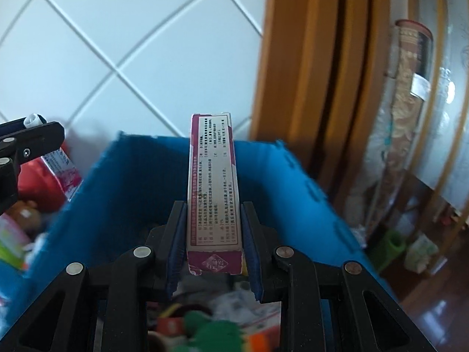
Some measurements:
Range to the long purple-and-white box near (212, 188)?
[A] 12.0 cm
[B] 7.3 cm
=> A
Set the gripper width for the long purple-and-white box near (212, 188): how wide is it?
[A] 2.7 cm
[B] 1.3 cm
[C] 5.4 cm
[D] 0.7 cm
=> A
